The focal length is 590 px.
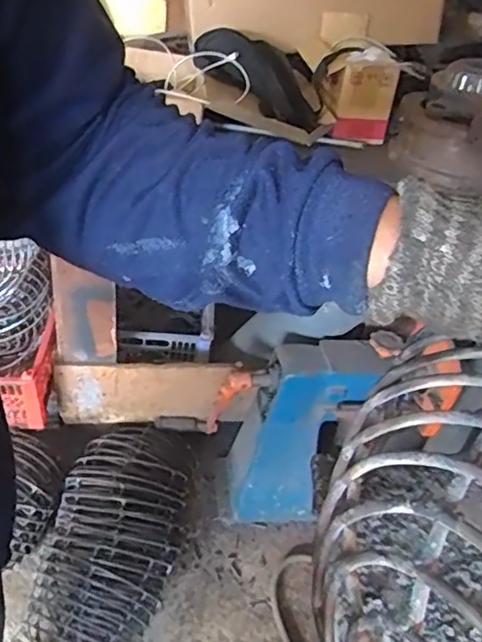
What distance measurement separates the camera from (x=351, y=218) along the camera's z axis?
0.26 meters

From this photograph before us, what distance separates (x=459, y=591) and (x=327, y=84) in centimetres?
98.6

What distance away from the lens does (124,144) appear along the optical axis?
0.29 m

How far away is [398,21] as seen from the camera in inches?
51.14

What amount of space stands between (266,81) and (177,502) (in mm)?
840

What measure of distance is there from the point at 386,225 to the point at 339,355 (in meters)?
0.93

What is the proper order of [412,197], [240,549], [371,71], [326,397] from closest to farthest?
[412,197], [371,71], [326,397], [240,549]

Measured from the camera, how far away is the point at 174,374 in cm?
129.7

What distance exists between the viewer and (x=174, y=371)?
129.5 cm

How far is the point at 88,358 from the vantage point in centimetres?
128.1

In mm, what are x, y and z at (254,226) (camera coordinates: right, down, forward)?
(6, -45, 277)

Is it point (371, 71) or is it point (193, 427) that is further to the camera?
point (193, 427)

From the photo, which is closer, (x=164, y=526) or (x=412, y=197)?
(x=412, y=197)

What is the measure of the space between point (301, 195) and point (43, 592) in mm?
1045

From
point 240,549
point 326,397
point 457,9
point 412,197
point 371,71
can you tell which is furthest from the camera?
point 457,9

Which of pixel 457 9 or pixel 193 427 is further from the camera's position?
pixel 457 9

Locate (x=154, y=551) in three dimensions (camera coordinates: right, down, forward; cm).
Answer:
(-16.1, 42.7, 111.7)

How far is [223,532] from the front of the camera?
52.00 inches

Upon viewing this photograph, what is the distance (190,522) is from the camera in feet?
4.35

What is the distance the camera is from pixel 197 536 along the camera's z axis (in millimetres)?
1301

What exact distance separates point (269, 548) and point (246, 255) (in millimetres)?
1143

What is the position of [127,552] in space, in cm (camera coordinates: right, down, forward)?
(-20.5, 41.5, 107.9)

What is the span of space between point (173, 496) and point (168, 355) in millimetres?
337
